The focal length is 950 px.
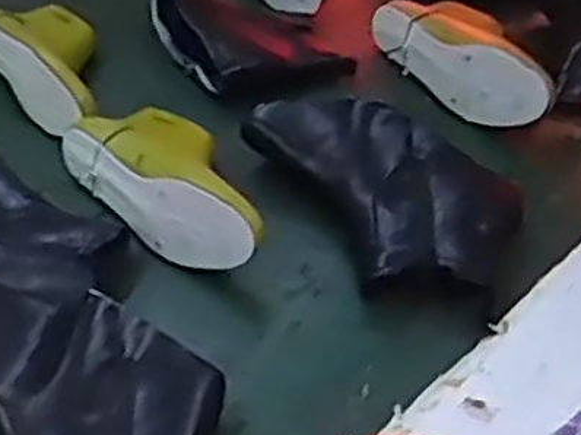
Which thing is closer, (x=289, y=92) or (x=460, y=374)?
(x=460, y=374)

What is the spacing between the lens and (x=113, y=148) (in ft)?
2.702

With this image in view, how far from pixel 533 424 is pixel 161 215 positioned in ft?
1.086

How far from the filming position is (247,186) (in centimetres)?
86.1

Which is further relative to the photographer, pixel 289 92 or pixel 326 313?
pixel 289 92

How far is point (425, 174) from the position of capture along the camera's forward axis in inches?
31.24

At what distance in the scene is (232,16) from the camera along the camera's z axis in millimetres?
1006

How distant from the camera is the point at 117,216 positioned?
0.826m

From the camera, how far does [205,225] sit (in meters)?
0.747

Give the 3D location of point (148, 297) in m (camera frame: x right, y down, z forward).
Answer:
(-0.114, 0.064, 0.764)

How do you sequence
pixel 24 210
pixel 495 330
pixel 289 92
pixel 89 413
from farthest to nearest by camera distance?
pixel 289 92, pixel 24 210, pixel 495 330, pixel 89 413

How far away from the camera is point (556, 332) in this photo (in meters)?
0.701

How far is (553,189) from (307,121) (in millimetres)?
228

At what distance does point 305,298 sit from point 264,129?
0.595 ft

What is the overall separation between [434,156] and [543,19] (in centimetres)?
32.9

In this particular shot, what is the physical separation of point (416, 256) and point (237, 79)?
0.301 metres

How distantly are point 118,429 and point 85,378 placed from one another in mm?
45

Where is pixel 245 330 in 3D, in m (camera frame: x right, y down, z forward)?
(-0.035, 0.089, 0.752)

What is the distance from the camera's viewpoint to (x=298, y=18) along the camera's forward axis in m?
1.014

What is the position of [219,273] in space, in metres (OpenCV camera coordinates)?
(-0.058, 0.046, 0.787)

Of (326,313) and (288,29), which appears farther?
(288,29)

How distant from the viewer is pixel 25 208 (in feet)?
2.563

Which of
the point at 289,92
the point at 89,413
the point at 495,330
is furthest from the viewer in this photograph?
the point at 289,92
